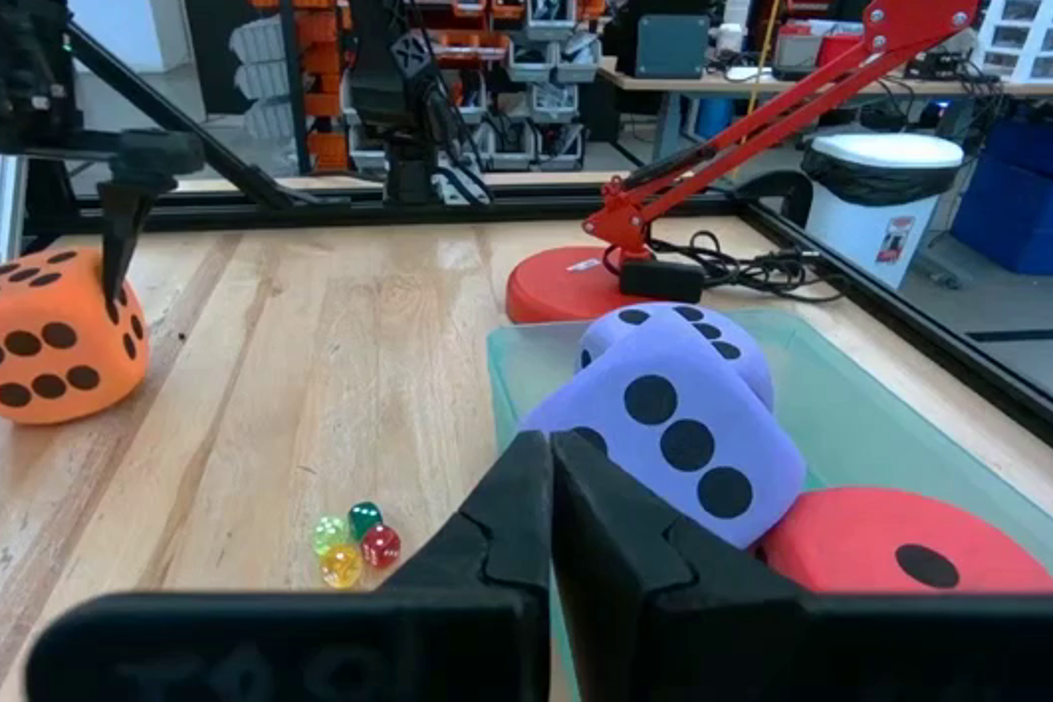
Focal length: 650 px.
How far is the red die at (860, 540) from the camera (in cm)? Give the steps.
Real size ≈ 7.8 cm
Edge pixels: (762, 540), (1012, 540)
Size in pixels = 1012 − 762 = 250 px
Distance = focal length × real size / size in pixels = 650 × 7.8 / 250 = 20.3 cm
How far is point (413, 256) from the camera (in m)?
0.61
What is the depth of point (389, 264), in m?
0.59
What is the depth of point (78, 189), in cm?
67.4
